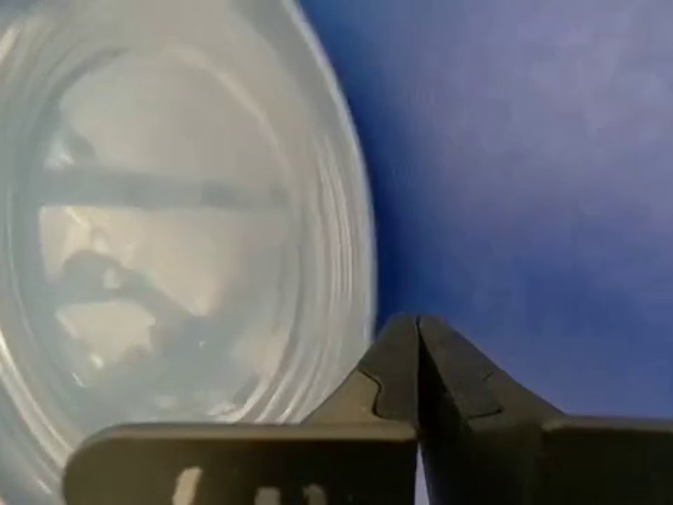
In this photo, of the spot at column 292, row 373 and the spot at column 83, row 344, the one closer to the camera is the spot at column 292, row 373.
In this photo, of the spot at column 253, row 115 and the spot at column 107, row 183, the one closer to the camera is the spot at column 253, row 115.
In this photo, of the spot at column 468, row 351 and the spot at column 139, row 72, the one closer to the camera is the spot at column 468, row 351.
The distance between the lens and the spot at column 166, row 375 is 7 inches.
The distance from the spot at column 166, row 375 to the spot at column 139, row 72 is 5 inches.
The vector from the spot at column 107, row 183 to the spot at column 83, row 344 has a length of 3 inches.
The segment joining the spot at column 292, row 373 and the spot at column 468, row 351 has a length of 4 inches.
